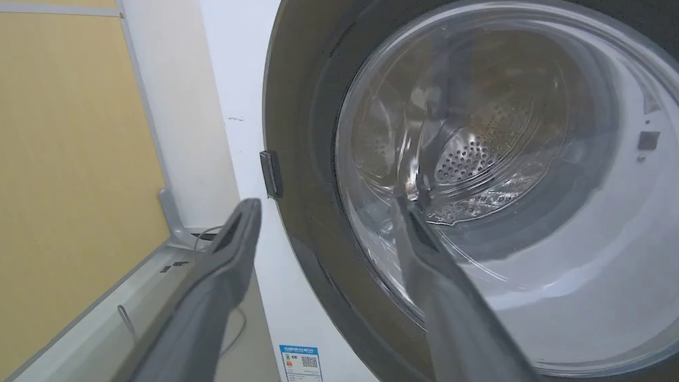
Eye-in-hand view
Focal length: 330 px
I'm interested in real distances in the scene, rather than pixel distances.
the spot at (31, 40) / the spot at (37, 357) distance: 693 millimetres
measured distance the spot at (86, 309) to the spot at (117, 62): 656 millimetres
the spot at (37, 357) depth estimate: 682 millimetres
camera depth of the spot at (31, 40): 653 millimetres
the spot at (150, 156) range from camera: 989 millimetres
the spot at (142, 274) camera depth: 980 millimetres
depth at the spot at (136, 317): 866 millimetres
